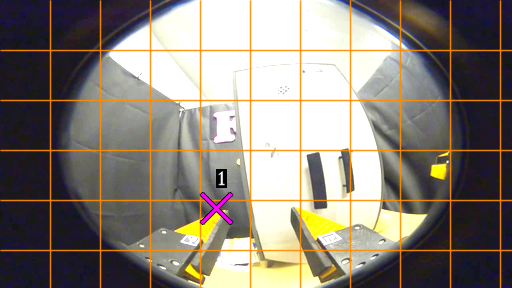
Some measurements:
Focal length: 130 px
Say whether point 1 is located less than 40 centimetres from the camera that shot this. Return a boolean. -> False
